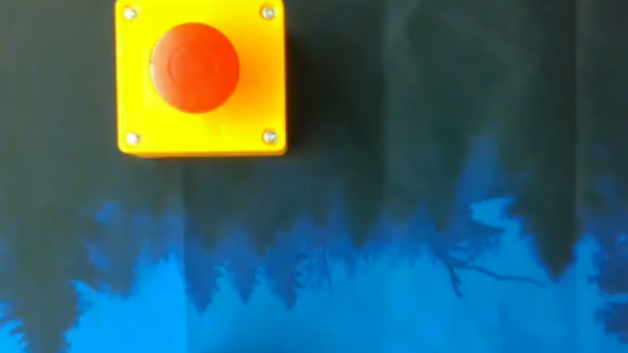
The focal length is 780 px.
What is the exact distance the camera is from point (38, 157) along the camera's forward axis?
421 mm

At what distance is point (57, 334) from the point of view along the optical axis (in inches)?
16.42

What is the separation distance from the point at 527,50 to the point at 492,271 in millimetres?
122

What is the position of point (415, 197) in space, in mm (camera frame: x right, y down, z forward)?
(55, 11, 423)

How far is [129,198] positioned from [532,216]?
219mm

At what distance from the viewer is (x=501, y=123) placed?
42.6 centimetres

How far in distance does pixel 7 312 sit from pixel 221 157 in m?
0.141

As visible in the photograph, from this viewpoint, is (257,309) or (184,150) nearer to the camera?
(184,150)

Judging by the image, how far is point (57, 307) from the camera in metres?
0.418

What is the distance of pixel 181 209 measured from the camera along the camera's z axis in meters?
0.421

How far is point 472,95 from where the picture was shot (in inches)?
16.78

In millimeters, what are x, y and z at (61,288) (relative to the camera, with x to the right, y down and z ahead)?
(-136, 60, 418)

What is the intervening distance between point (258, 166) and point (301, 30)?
0.078 meters

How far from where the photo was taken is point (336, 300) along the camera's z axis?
1.379 ft

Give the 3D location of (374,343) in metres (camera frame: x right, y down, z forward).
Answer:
(0.033, 0.091, 0.420)

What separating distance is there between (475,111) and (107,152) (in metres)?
0.201

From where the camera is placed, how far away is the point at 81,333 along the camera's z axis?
0.417 m

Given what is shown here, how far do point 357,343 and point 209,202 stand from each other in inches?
4.38

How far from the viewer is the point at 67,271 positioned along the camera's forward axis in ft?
1.373

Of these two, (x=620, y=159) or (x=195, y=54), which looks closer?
(x=195, y=54)

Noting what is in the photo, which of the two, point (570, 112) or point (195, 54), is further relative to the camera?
point (570, 112)
